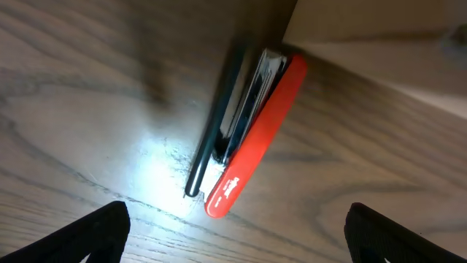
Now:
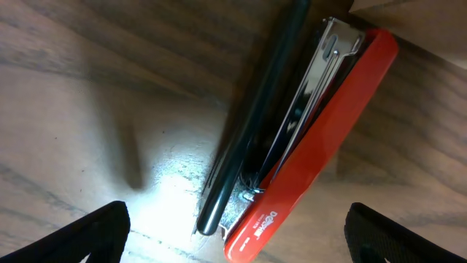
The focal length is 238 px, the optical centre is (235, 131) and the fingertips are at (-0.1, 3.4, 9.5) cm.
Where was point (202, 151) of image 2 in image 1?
[188, 140]
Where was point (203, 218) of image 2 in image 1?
[189, 185]
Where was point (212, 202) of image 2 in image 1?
[194, 173]
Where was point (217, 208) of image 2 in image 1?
[198, 176]
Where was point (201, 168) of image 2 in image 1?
[187, 152]
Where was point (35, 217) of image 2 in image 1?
[68, 192]
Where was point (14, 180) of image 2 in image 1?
[54, 165]
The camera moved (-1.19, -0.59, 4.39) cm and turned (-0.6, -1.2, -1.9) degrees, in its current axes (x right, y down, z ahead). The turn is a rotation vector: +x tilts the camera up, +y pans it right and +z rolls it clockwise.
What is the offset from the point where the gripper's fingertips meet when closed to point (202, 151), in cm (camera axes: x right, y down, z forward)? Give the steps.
Match in image 1: (188, 140)
Lens distortion: small
Without the rotation = (188, 140) rotated by (0.6, 1.2, 1.9) degrees = (193, 136)
Shift in y = 136 - 151 = -15 px
Pixels from centre = 136 - 131 = 5 px
Depth = (focal length · move down - pixels from centre · move ahead) / shift = (238 · (-0.59) - 5 · 4.39) / (-15) = (-140.42 - 21.95) / (-15) = -162.37 / (-15) = 10.8 cm
Right of the camera = (x - centre x) · depth / focal length = (202 - 235) · 10.8 / 238 = -1.5 cm
Down from the camera = (y - centre y) · depth / focal length = (151 - 131) · 10.8 / 238 = 0.9 cm
Offset = (right, down, depth) - fingertips = (-1.5, 0.9, 10.8) - (-0.1, 3.4, 9.5) = (-1.4, -2.5, 1.3) cm
Between the fingers? no
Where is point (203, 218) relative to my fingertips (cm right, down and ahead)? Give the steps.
Match in image 1: (189, 185)
Lens distortion: small
Without the rotation = (189, 185) rotated by (0.6, 1.2, 1.9) degrees = (193, 181)
Shift in y = 181 - 218 = -37 px
Pixels from centre = 181 - 131 = 50 px
Depth = (focal length · move down - pixels from centre · move ahead) / shift = (238 · (-0.59) - 50 · 4.39) / (-37) = (-140.42 - 219.5) / (-37) = -359.92 / (-37) = 9.7 cm
Right of the camera = (x - centre x) · depth / focal length = (203 - 235) · 9.7 / 238 = -1.3 cm
Down from the camera = (y - centre y) · depth / focal length = (218 - 131) · 9.7 / 238 = 3.5 cm
Offset = (right, down, depth) - fingertips = (-1.3, 3.5, 9.7) - (-0.1, 3.4, 9.5) = (-1.2, 0.1, 0.2) cm
Between the fingers? yes
